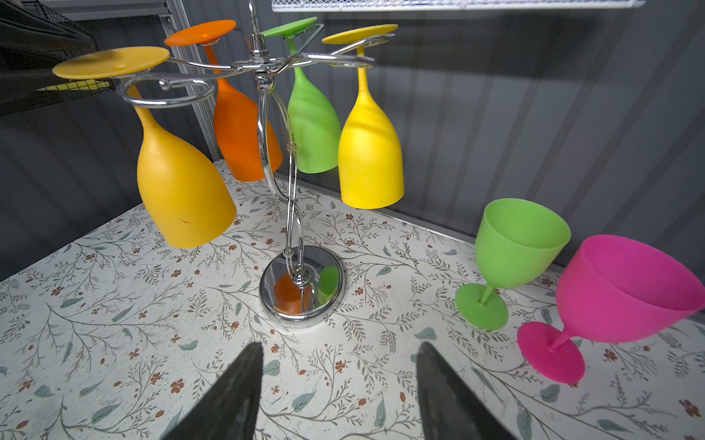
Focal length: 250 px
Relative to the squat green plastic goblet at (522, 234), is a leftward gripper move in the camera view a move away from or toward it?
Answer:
away from
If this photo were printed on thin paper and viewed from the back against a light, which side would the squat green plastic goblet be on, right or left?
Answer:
left
